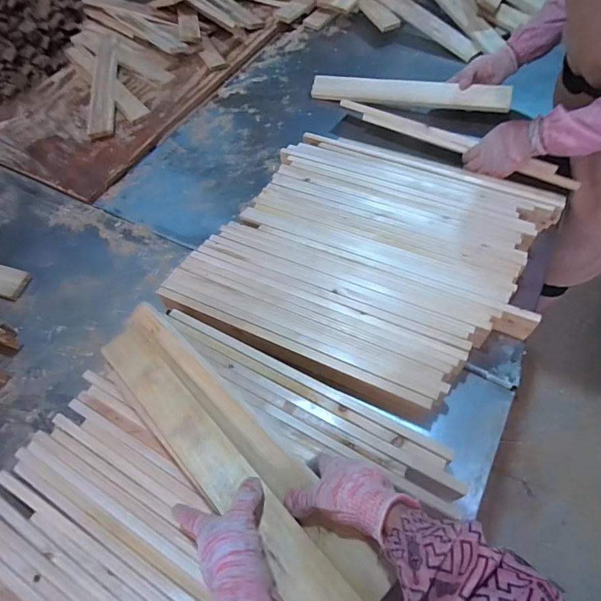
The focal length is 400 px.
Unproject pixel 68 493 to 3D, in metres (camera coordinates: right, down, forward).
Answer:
(-0.320, 0.267, 0.555)

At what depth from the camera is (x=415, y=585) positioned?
337 mm

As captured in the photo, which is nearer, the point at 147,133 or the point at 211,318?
the point at 211,318

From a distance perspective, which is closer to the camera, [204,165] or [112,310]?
[112,310]

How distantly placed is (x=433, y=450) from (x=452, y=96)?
2.781 ft

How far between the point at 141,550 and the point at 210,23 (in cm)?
139.2

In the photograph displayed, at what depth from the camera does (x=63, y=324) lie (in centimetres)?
77.2

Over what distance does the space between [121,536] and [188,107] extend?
100.9 centimetres

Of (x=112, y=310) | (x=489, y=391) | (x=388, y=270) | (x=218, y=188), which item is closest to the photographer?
(x=489, y=391)

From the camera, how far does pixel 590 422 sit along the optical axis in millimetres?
1198

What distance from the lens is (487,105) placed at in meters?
0.947

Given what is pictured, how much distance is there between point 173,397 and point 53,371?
30.6cm

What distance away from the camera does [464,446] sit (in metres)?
0.589

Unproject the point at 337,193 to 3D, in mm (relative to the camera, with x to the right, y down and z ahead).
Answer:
(74, -215, 806)

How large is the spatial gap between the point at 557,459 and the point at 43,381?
51.77 inches

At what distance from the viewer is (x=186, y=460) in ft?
1.653

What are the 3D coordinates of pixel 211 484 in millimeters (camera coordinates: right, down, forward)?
(-108, 224, 488)

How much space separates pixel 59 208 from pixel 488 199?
0.909 metres

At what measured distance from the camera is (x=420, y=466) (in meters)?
0.526

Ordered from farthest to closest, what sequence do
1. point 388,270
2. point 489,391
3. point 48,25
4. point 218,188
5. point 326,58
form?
1. point 48,25
2. point 326,58
3. point 218,188
4. point 388,270
5. point 489,391

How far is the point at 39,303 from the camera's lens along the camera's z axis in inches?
31.48

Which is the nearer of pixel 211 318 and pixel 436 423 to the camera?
pixel 436 423

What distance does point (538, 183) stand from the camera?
81.6cm
